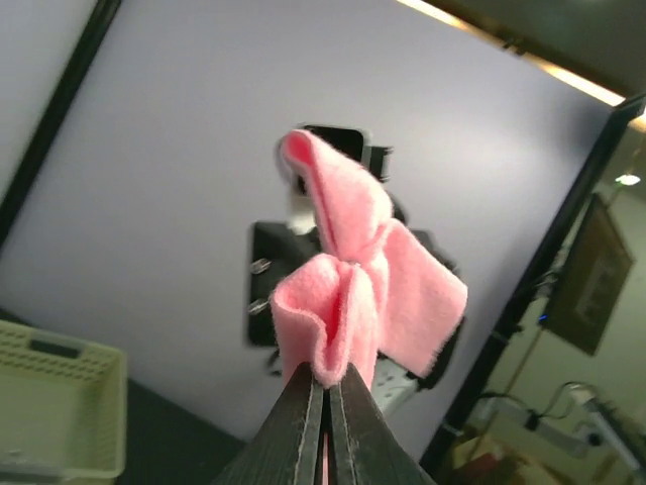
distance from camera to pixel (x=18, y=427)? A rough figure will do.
54 cm
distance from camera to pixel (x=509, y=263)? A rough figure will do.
78 cm
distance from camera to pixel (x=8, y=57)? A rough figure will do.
69 cm
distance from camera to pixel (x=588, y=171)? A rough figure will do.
75 cm
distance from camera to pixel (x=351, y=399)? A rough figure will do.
7 cm
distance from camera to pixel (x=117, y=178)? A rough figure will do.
84 cm
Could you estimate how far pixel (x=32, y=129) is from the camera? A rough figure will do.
81 cm
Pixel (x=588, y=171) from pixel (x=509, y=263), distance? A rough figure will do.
23 cm
